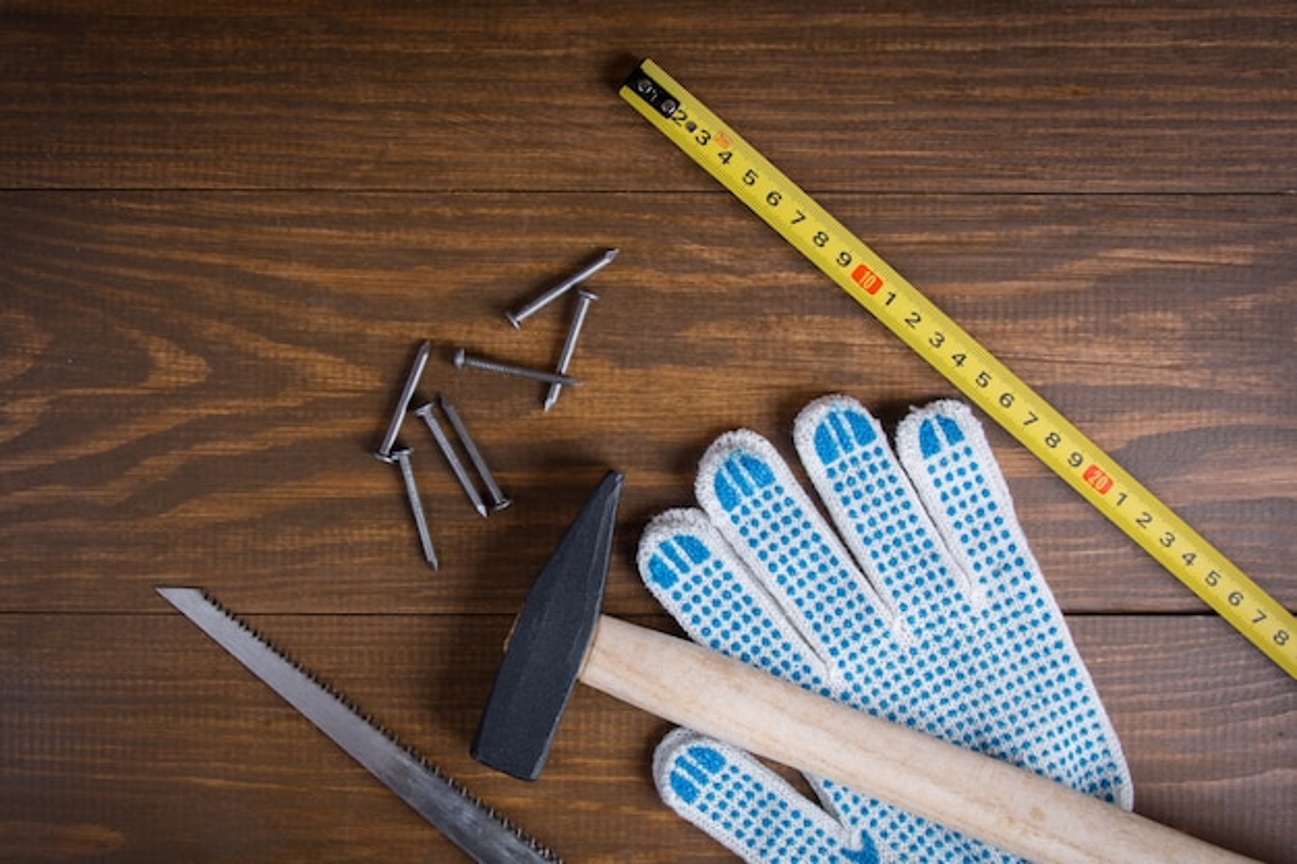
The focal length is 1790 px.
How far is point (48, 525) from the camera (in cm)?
60.1
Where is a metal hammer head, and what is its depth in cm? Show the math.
Pixel: (550, 643)
Endpoints: (500, 769), (614, 471)
Apparent size = √((614 - 500)² + (769 - 471)²) = 319 px
Real size ≈ 10.2 cm
Distance from the camera = focal length · real size / apparent size = 1790 · 10.2 / 319 = 57.2 cm
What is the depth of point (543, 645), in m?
0.57
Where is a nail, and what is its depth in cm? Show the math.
Pixel: (510, 369)
Endpoints: (456, 357), (579, 382)
Apparent size = √((579 - 456)² + (382 - 357)²) = 126 px
Real size ≈ 4.1 cm
Distance from the camera = focal length · real size / apparent size = 1790 · 4.1 / 126 = 58.2 cm
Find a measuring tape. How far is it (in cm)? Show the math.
Pixel: (964, 365)
Endpoints: (635, 73), (1293, 651)
Apparent size = √((1293 - 635)² + (651 - 73)²) = 876 px
Real size ≈ 28.9 cm
Distance from the camera = focal length · real size / apparent size = 1790 · 28.9 / 876 = 59.1 cm
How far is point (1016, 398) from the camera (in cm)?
59.0
